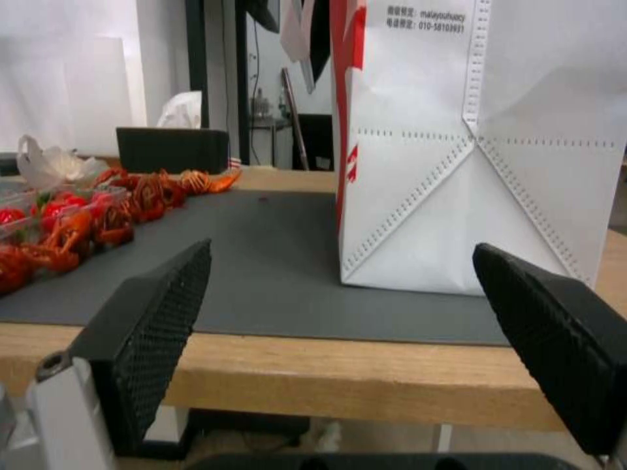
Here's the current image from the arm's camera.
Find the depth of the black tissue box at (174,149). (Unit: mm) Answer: 735 mm from the camera.
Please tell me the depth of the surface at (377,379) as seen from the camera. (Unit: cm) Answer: It's 17.2 cm away.
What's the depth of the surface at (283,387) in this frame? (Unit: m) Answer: I'd say 0.175 m.
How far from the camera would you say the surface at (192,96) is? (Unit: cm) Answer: I'd say 75.9 cm.
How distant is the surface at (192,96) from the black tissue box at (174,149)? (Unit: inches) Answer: Estimated: 4.3 in.
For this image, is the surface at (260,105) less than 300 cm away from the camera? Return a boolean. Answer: true
